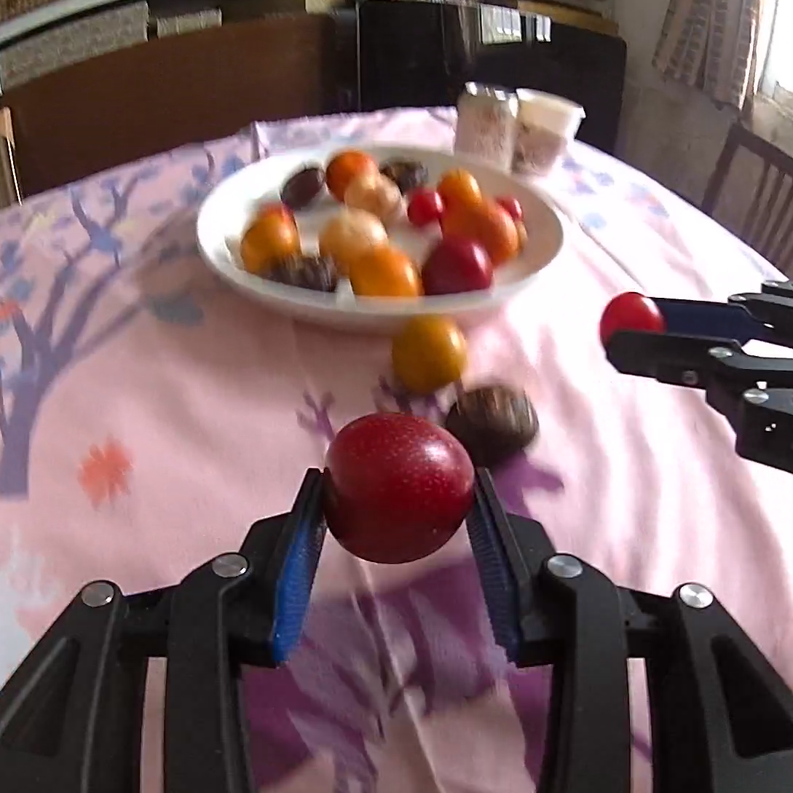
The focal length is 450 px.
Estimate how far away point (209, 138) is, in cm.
91.3
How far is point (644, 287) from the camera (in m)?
0.302
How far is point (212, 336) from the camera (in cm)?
24.0
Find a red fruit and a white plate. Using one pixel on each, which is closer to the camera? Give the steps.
Red fruit: pixel (400, 485), depth: about 9.9 cm
White plate: pixel (254, 186), depth: about 32.8 cm
Compare the depths: 9.9 < 32.8
Closer to the camera: red fruit
